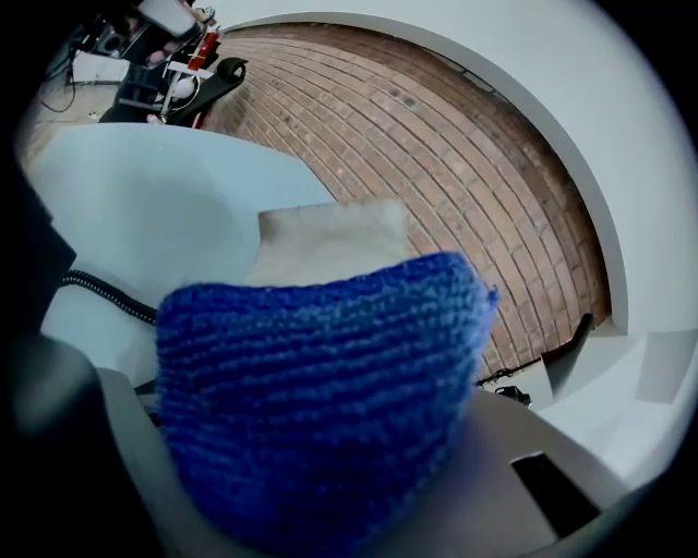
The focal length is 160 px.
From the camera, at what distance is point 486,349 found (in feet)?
1.543

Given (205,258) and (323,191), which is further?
(323,191)

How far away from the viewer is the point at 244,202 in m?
0.269

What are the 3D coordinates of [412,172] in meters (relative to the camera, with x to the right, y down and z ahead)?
(0.201, -0.333, 0.453)

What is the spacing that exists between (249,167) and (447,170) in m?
0.557

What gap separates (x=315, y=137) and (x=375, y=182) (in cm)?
35.6

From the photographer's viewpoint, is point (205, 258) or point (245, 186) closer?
point (205, 258)

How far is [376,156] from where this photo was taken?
48.7cm

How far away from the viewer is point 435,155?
0.406 m

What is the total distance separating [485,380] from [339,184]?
87.7 centimetres

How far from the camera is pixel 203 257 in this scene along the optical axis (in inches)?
6.65

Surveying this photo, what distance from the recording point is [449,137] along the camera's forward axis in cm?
36.8

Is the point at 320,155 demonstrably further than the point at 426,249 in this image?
Yes

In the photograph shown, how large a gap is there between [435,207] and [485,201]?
155mm

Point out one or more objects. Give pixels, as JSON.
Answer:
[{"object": "cloth", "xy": [327, 392]}, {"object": "cord", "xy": [104, 294]}]

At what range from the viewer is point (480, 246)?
1.374 ft

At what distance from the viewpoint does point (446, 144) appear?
380mm

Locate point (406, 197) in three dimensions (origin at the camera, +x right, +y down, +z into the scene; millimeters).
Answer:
(182, -257, 484)
